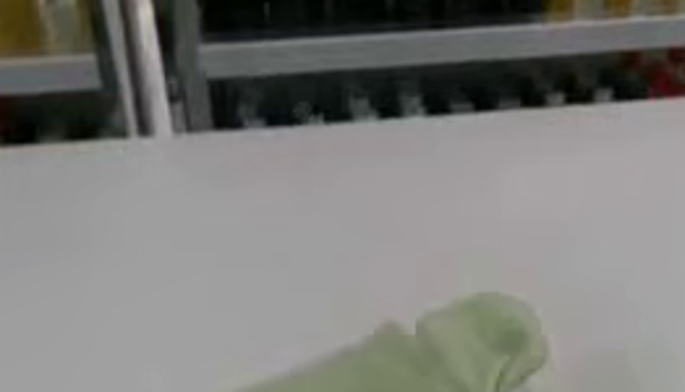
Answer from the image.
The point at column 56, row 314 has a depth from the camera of 15.8 inches.
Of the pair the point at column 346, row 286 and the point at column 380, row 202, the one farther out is the point at column 380, row 202.
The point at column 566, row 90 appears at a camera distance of 49.6 inches.
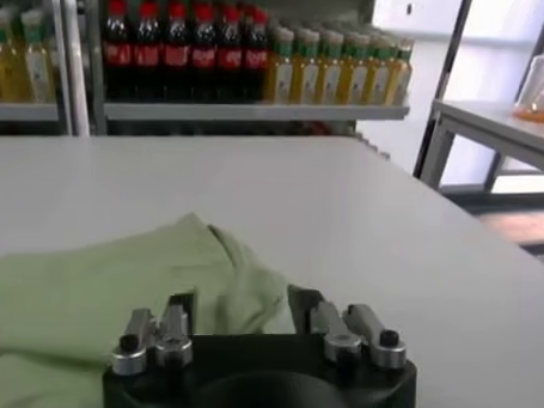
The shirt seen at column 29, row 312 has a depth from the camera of 9.5 inches.
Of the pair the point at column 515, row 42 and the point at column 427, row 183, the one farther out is the point at column 515, row 42.
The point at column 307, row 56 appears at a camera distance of 42.9 inches.
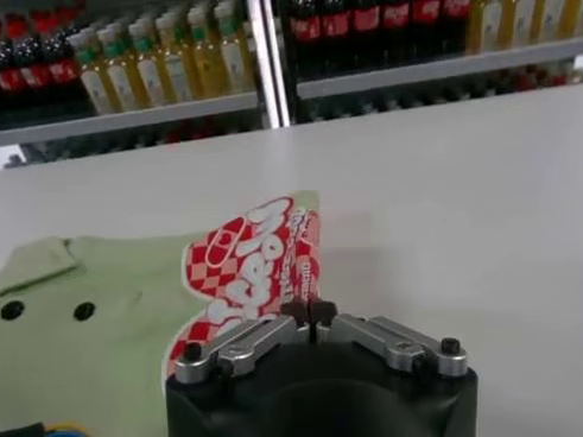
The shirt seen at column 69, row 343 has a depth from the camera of 11.1 inches.
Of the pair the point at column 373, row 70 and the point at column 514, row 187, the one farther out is the point at column 373, row 70.
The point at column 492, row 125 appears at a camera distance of 18.4 inches.
